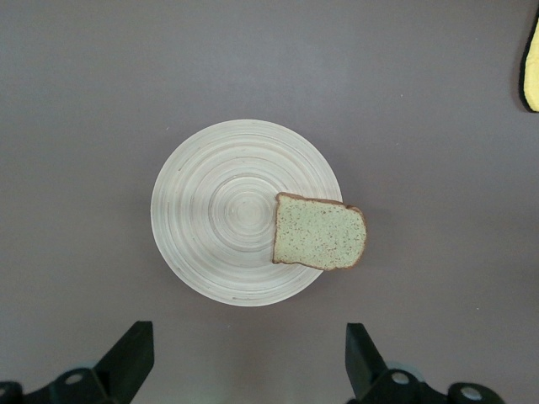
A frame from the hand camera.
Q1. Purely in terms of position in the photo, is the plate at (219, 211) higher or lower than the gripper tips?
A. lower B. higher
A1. B.

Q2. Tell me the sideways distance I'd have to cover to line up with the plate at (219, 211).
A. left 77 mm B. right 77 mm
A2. A.

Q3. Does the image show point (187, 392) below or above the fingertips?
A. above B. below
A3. B.

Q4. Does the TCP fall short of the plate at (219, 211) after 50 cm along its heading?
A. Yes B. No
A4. B.

